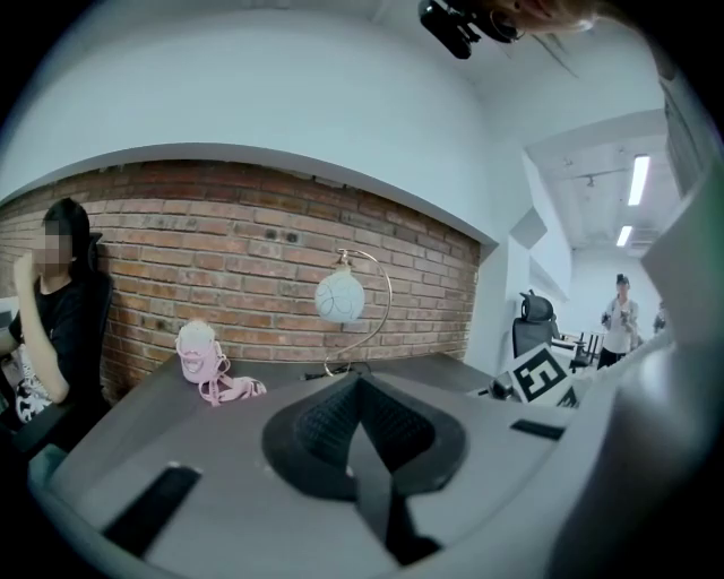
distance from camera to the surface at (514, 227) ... 75 cm
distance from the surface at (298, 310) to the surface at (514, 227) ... 118 cm
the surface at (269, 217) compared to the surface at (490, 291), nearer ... The surface at (269, 217)
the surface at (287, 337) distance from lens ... 56 cm
